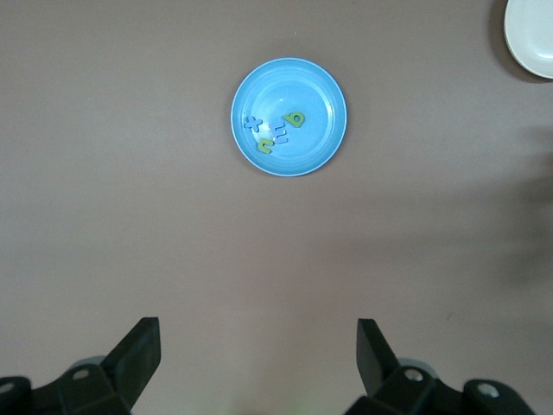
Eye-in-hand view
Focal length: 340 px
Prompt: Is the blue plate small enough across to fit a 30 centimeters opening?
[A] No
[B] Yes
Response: [B]

